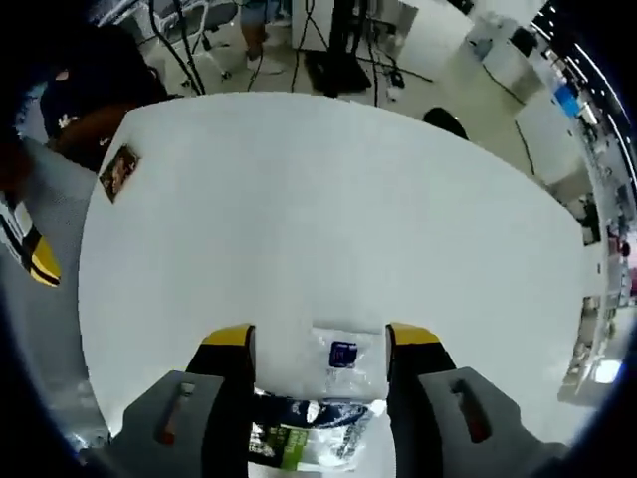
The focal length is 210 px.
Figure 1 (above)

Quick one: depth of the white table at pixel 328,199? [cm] approximately 17.2cm
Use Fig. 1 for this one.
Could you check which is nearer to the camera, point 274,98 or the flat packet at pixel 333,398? the flat packet at pixel 333,398
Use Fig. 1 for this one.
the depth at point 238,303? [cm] approximately 15.0cm
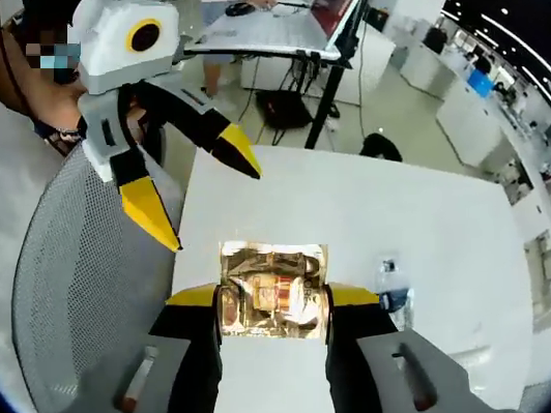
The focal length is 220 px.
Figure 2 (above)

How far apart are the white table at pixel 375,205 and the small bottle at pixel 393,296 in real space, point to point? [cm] approximately 17.3cm
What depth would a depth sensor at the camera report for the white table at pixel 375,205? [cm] approximately 38.5cm
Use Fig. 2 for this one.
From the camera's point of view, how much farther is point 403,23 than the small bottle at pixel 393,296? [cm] approximately 190.9cm
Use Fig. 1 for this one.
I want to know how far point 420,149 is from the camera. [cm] approximately 19.3cm
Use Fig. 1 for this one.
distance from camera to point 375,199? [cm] approximately 17.6cm
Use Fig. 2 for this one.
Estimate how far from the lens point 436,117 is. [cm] approximately 220.4cm
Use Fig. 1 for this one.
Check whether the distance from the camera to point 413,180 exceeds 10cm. yes
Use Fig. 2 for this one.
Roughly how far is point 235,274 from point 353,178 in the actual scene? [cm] approximately 34.7cm
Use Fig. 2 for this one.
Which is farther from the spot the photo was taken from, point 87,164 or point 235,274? point 87,164
